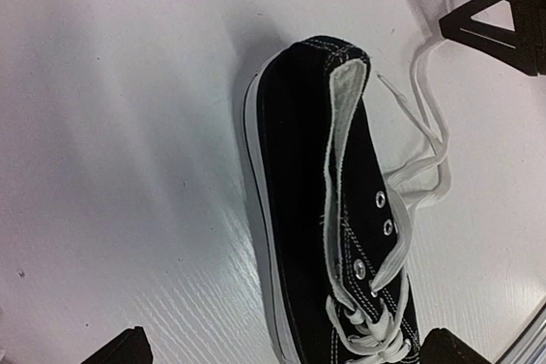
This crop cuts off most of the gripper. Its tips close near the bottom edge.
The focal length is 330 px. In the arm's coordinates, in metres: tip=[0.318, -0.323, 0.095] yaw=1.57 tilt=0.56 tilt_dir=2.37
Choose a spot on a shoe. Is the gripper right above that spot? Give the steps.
Shoe: pixel (337, 290)
Going straight down, the gripper lands at: (225, 267)
Gap right in the picture ≈ 0.039 m
Gap up in the picture ≈ 0.001 m
Picture right, in the arm's axes = (cos(yaw), sin(yaw)) = (cos(1.57), sin(1.57)) = (0.001, 1.000)
Picture up, in the arm's axes = (-sin(yaw), cos(yaw)) = (-1.000, 0.001)
Move = gap right * picture right + gap up * picture up = 0.039 * (0.001, 1.000) + 0.001 * (-1.000, 0.001) = (-0.001, 0.039) m
New position = tip + move = (0.318, -0.323) + (-0.001, 0.039) = (0.317, -0.284) m
Length of the move = sqrt((-0.001)^2 + 0.039^2) = 0.039 m
Lined up (within 0.02 m)? 0.039 >= 0.02, so no
